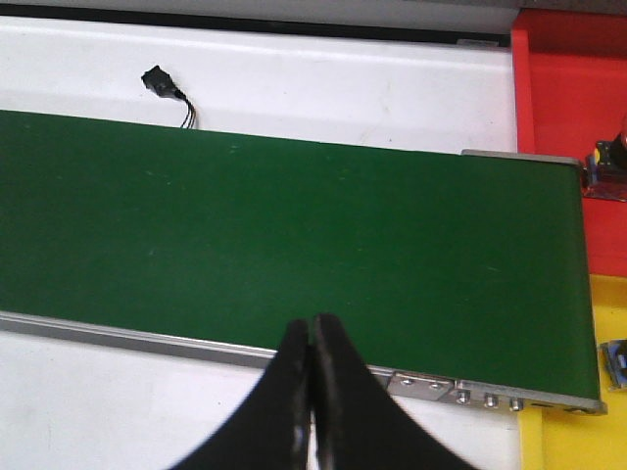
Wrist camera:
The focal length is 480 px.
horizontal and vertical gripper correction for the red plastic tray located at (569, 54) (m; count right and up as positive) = [+0.233, +0.060]
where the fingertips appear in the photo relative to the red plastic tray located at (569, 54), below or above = below
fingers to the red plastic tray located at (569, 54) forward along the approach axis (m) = 0.379
